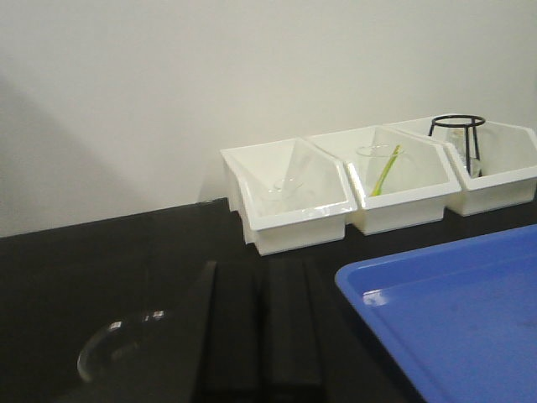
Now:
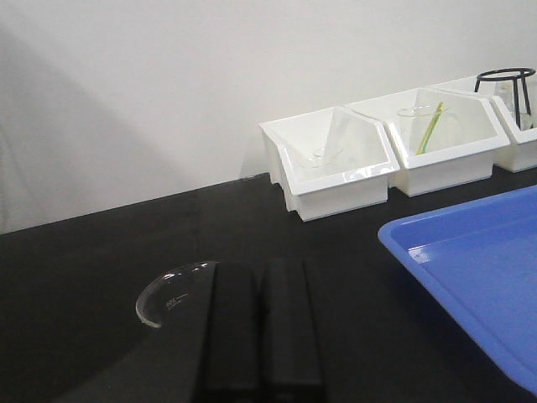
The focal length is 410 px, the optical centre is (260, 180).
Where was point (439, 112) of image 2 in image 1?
[396, 154]
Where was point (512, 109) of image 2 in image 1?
[463, 154]
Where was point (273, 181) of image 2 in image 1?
[231, 208]
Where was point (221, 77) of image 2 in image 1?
[185, 100]
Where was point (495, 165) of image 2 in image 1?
[446, 208]
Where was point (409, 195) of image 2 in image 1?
[365, 233]
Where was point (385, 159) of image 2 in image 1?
[343, 199]
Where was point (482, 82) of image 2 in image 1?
[436, 127]
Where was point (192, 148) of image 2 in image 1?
[150, 169]
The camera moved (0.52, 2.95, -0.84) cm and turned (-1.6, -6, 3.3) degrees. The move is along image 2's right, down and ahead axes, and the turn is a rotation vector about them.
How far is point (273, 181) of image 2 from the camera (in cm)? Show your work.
Match in image 1: (231, 208)
Lens distortion: small
Corrected for the turn = (231, 208) rotated by (1.6, 6, -3.3) degrees = (275, 197)
Disparity in y = 197 − 181 = 16 px
Pixels from centre = 197 − 180 = 17 px
Depth = (focal length × move down − pixels from centre × move ahead) ÷ disparity = (410 × 2.95 − 17 × (-0.84)) ÷ 16 = (1209.5 − (-14.28)) ÷ 16 = 1223.78 ÷ 16 = 76.5 cm
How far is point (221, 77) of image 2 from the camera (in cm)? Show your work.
Match in image 1: (185, 100)
Lens distortion: small
Corrected for the turn = (185, 100) rotated by (1.6, 6, -3.3) degrees = (224, 92)
Disparity in y = 92 − 77 = 15 px
Pixels from centre = 92 − 180 = -88 px
Depth = (focal length × move down − pixels from centre × move ahead) ÷ disparity = (410 × 2.95 − (-88) × (-0.84)) ÷ 15 = (1209.5 − 73.92) ÷ 15 = 1135.58 ÷ 15 = 75.7 cm
